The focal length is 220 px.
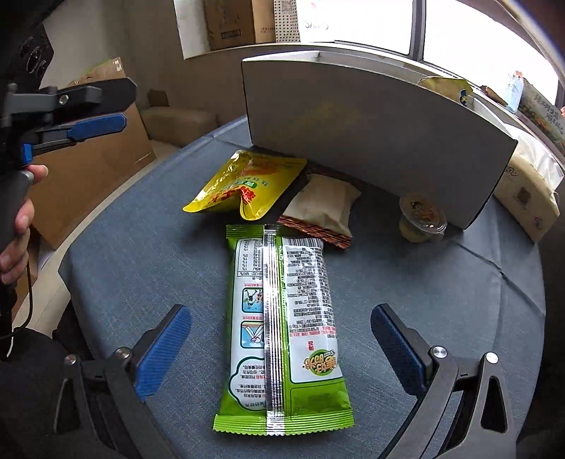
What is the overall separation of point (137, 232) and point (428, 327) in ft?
0.911

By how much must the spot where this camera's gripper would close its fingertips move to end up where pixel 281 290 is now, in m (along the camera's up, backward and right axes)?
(0.008, -0.004, 0.001)

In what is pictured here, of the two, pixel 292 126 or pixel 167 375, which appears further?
pixel 292 126

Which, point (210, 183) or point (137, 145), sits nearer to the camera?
point (210, 183)

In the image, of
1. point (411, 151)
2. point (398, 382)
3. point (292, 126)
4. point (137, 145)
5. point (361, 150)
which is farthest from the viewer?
point (137, 145)

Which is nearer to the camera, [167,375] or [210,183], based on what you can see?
[167,375]

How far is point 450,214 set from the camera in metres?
0.171

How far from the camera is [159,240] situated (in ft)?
0.607

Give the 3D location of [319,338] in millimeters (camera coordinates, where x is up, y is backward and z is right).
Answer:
(-54, -115, 24)

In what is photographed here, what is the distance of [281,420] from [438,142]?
0.231 metres

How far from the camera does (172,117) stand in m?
0.733

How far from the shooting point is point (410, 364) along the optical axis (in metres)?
0.063

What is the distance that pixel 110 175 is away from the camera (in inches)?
23.94

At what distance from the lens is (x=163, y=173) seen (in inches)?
9.89

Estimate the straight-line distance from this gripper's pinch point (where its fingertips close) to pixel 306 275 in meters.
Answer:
0.026

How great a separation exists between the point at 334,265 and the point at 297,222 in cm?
4.4

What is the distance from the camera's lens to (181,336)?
93 millimetres

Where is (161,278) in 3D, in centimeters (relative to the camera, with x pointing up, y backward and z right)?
(-2.9, -16.1, -9.7)

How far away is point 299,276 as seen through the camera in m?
0.140

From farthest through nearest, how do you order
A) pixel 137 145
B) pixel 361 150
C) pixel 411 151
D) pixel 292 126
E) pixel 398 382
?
pixel 137 145 > pixel 292 126 > pixel 361 150 > pixel 411 151 > pixel 398 382

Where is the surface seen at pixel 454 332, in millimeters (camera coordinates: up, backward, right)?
(-68, -117, 137)

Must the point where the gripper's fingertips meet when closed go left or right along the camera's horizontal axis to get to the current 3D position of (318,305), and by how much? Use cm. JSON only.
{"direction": "right", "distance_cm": 2.3}

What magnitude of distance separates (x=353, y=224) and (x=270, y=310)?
107 millimetres

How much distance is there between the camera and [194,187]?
226 mm

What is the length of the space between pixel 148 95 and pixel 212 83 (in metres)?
0.652

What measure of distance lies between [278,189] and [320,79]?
0.115 metres

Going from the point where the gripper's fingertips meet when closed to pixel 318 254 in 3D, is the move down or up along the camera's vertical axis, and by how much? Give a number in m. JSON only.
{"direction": "up", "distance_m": 0.029}
